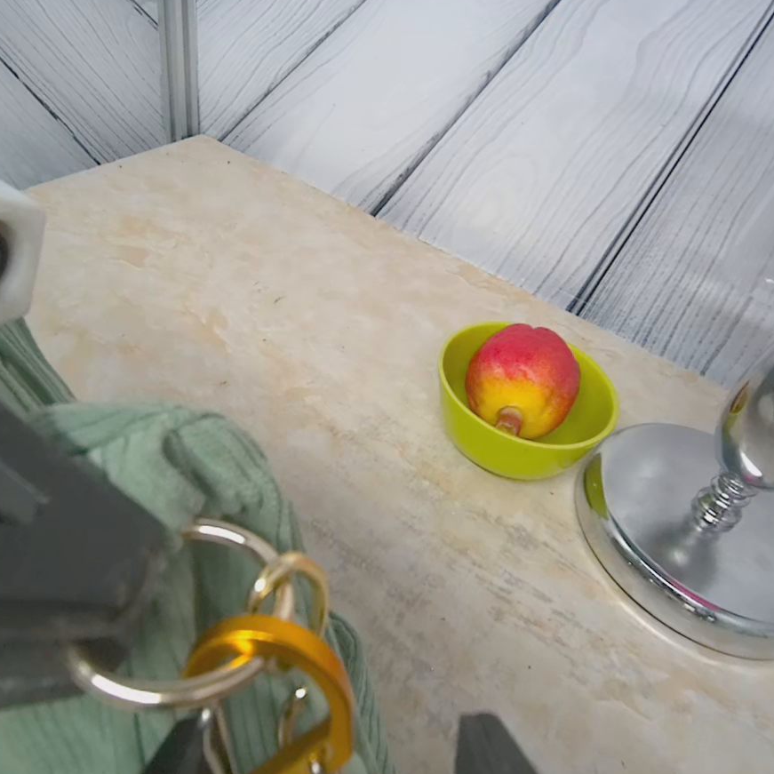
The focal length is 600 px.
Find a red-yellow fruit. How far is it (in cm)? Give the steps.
Pixel: (524, 375)
Edge pixels: (497, 427), (552, 330)
Size in the image = √((552 − 497)² + (427 − 330)²) = 112 px
True size ≈ 6.3 cm
Depth = focal length × true size ÷ size in the image = 600 × 6.3 ÷ 112 = 33.8 cm
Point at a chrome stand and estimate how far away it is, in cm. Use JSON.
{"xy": [708, 538], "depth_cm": 32.9}
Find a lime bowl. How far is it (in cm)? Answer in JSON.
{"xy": [524, 459], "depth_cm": 34.1}
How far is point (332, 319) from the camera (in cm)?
45.9
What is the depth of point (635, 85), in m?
0.438
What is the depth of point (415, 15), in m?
0.503
